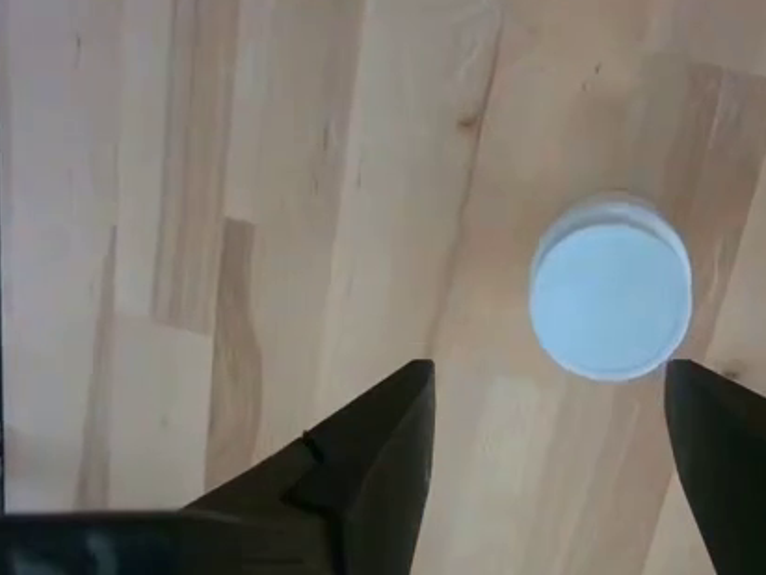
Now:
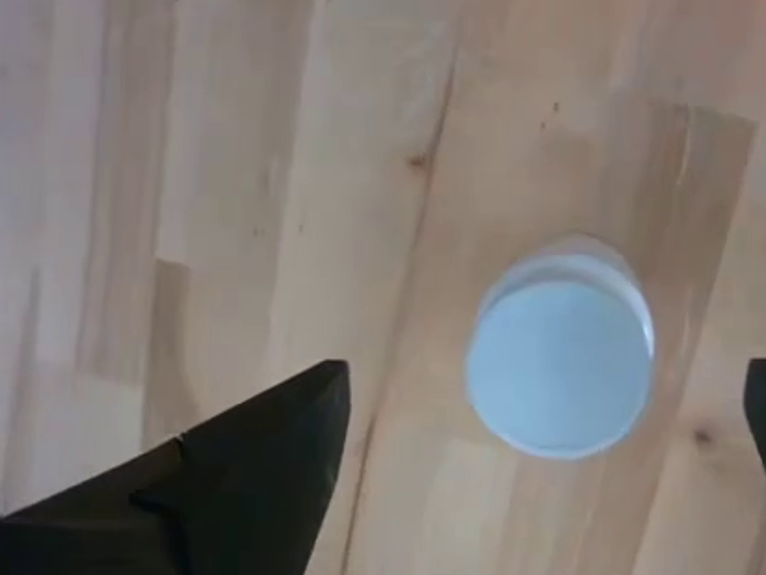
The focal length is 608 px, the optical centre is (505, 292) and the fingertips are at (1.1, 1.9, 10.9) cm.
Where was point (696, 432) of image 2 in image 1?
[725, 366]
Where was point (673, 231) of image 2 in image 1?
[705, 184]
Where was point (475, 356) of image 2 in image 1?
[539, 287]
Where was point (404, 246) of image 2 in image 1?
[455, 203]
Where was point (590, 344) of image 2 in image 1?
[639, 278]
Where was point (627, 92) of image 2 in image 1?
[662, 55]
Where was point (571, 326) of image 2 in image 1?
[621, 264]
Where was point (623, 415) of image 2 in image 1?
[663, 343]
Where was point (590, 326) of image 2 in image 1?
[637, 265]
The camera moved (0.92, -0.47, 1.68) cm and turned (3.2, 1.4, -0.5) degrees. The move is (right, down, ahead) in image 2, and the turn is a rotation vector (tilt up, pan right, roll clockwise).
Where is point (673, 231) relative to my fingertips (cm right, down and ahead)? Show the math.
In image 1: (705, 184)
Lens distortion: small
With the camera's turn undone = (705, 184) rotated by (-3.2, -1.4, 0.5) degrees = (688, 221)
Disparity in x = 688 − 673 = 15 px
Pixels from centre = 688 − 505 = 183 px
Depth = (focal length × move right − pixels from centre × move ahead) / disparity = (608 × 0.92 − 183 × 1.68) / 15 = (559.36 − 307.44) / 15 = 251.92 / 15 = 16.8 cm
Right of the camera = (x − centre x) × depth / focal length = (673 − 505) × 16.8 / 608 = 4.6 cm
Down from the camera = (y − centre y) × depth / focal length = (231 − 292) × 16.8 / 608 = -1.7 cm
Offset = (right, down, depth) − fingertips = (4.6, -1.7, 16.8) − (1.1, 1.9, 10.9) = (3.5, -3.6, 5.9) cm
Would the fingertips close on that exact spot? no
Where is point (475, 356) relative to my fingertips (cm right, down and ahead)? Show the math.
In image 1: (539, 287)
Lens distortion: small
With the camera's turn undone = (539, 287) rotated by (-3.2, -1.4, 0.5) degrees = (524, 321)
Disparity in x = 524 − 475 = 49 px
Pixels from centre = 524 − 505 = 19 px
Depth = (focal length × move right − pixels from centre × move ahead) / disparity = (608 × 0.92 − 19 × 1.68) / 49 = (559.36 − 31.92) / 49 = 527.44 / 49 = 10.8 cm
Right of the camera = (x − centre x) × depth / focal length = (475 − 505) × 10.8 / 608 = -0.5 cm
Down from the camera = (y − centre y) × depth / focal length = (356 − 292) × 10.8 / 608 = 1.1 cm
Offset = (right, down, depth) − fingertips = (-0.5, 1.1, 10.8) − (1.1, 1.9, 10.9) = (-1.6, -0.8, -0.1) cm
Would the fingertips close on that exact spot? yes
